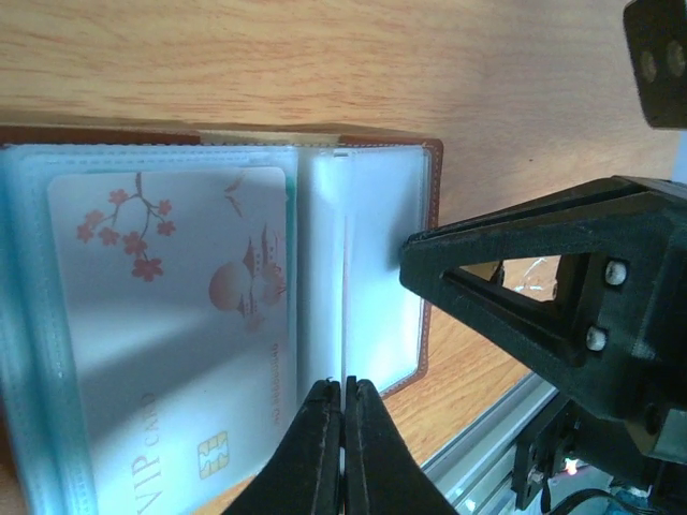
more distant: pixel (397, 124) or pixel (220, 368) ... pixel (397, 124)
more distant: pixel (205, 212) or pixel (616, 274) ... pixel (616, 274)
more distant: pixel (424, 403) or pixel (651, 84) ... pixel (424, 403)
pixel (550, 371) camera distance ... 130 mm
